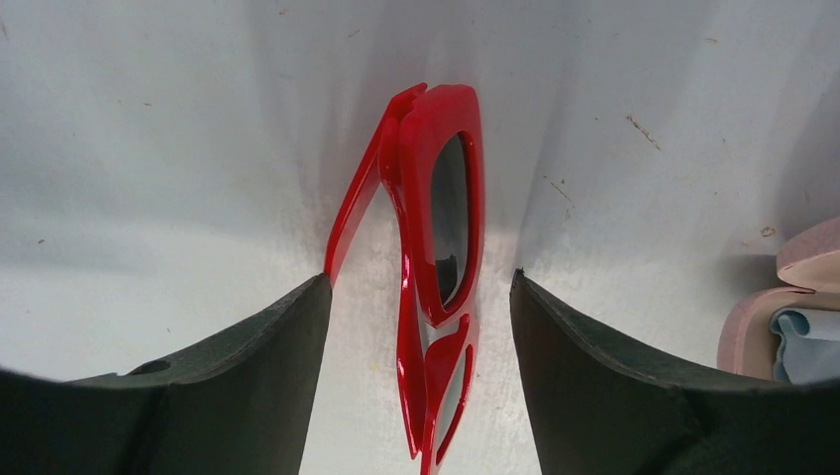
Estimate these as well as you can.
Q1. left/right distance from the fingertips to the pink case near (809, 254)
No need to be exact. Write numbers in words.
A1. Right by one hundred six millimetres

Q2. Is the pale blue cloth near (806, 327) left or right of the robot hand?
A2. Right

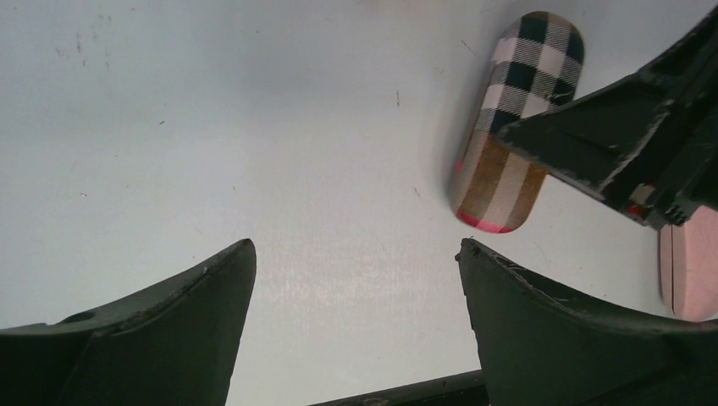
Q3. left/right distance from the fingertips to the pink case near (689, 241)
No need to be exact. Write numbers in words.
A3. Right by three hundred nineteen millimetres

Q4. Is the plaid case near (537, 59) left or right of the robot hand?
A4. Right

